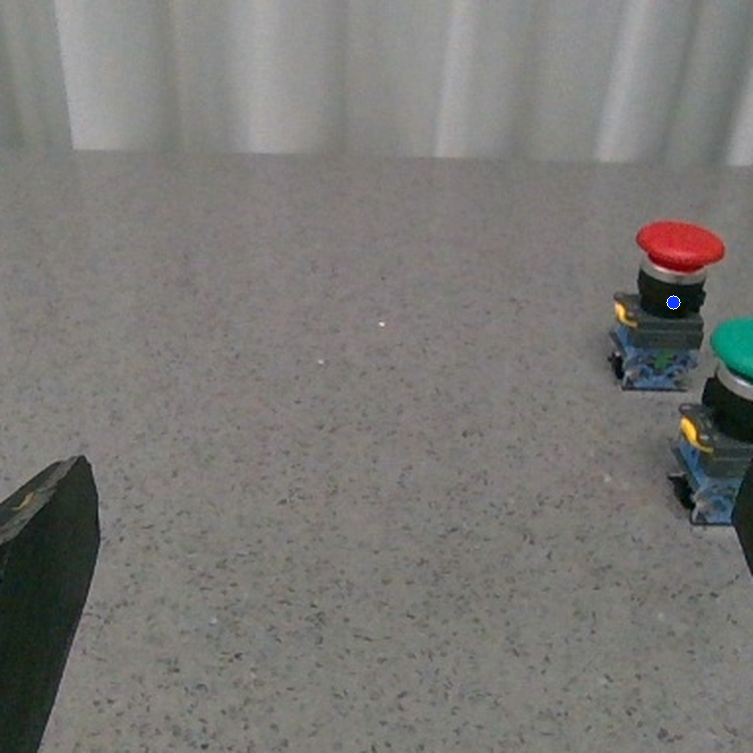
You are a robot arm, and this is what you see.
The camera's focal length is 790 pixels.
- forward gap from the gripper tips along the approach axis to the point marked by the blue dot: 9.2 inches
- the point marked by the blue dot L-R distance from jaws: right 5.8 inches
